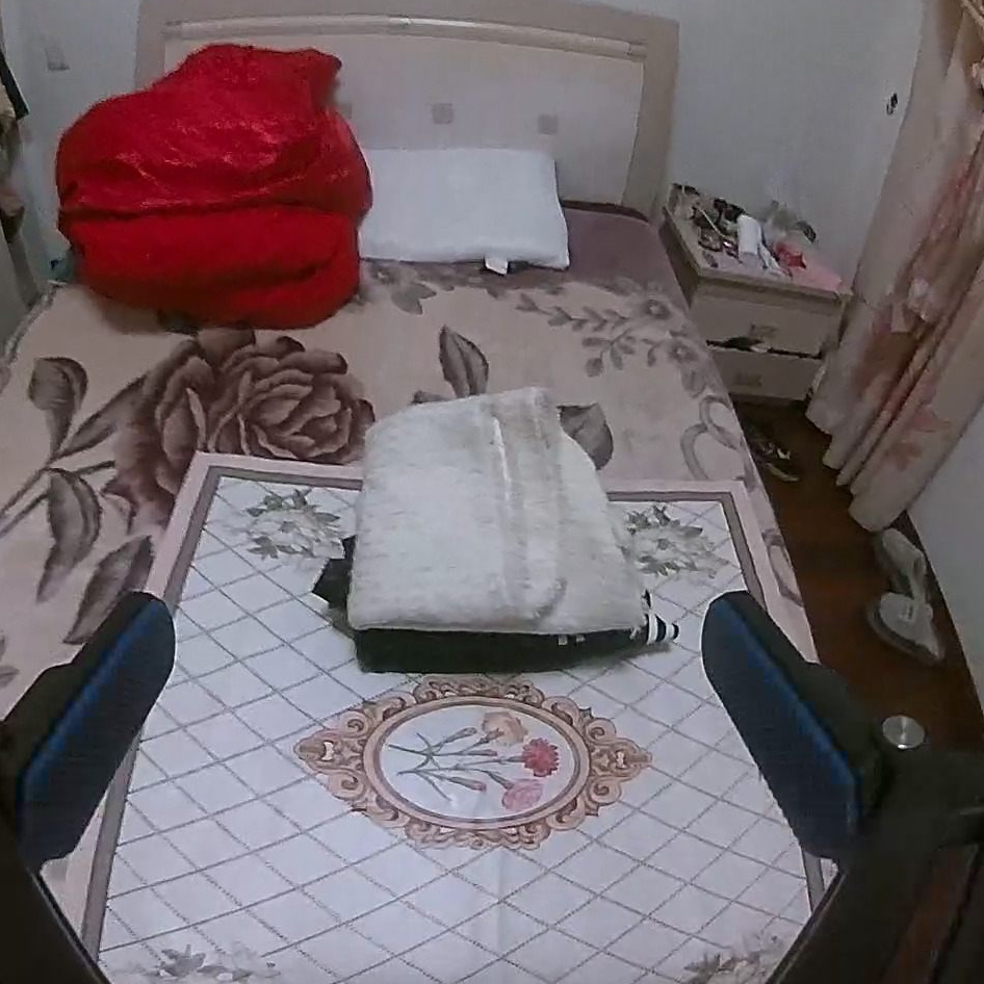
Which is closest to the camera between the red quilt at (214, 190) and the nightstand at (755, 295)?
Closer: the red quilt

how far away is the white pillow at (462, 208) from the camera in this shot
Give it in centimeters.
Roughly 137 centimeters.

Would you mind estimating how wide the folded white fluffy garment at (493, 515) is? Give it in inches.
roughly 11 inches

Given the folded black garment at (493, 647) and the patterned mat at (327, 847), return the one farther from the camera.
The folded black garment is the farther one.

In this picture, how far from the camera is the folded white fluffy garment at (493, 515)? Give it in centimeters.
67 centimeters, roughly.

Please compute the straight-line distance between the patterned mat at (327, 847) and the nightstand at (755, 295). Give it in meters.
Around 1.51 meters.

